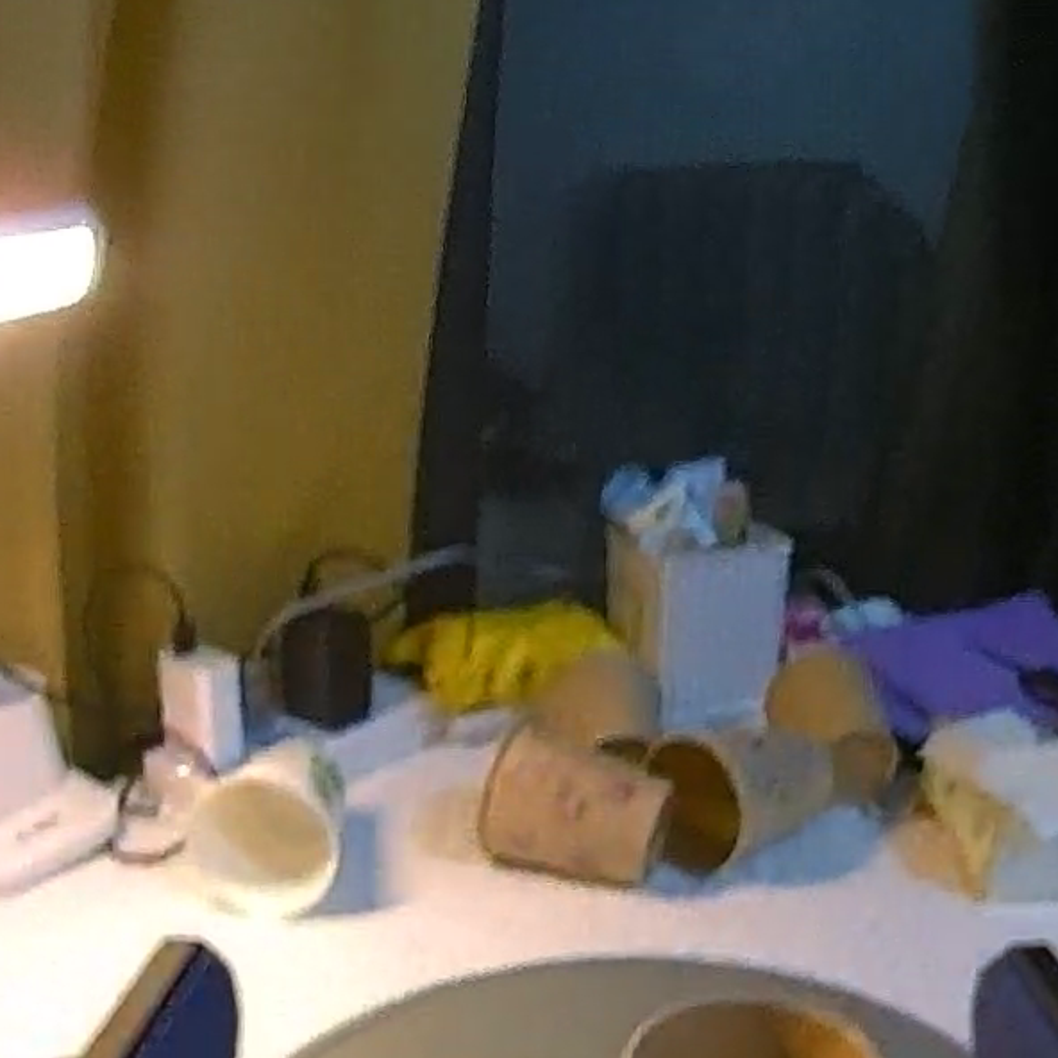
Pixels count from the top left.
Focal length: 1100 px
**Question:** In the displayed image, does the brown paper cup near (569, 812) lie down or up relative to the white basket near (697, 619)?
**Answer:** down

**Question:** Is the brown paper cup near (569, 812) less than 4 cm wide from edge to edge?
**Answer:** no

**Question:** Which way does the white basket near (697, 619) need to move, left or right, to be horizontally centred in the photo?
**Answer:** left

